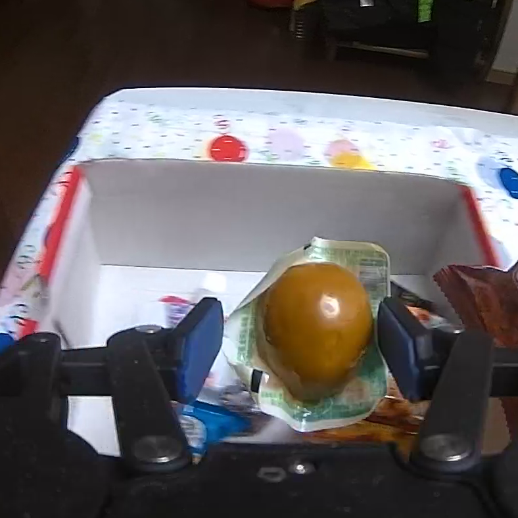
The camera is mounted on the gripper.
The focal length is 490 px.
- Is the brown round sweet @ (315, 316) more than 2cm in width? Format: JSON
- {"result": true}
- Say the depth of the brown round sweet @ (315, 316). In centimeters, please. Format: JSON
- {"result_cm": 14}
